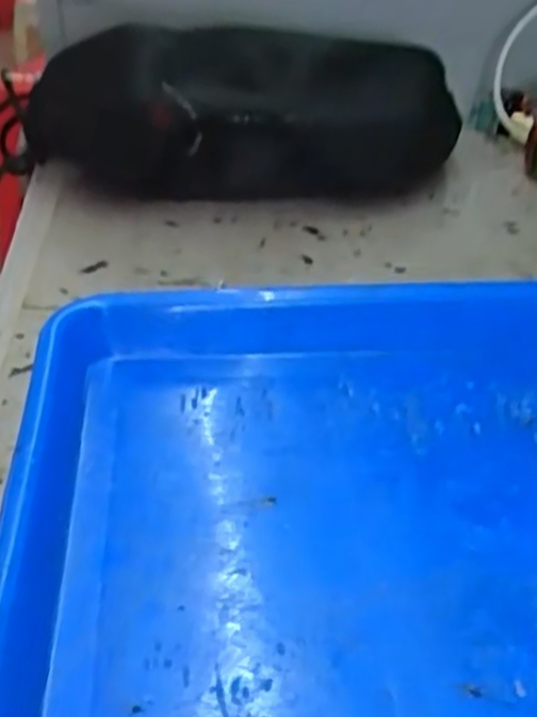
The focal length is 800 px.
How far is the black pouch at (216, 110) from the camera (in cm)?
53.0
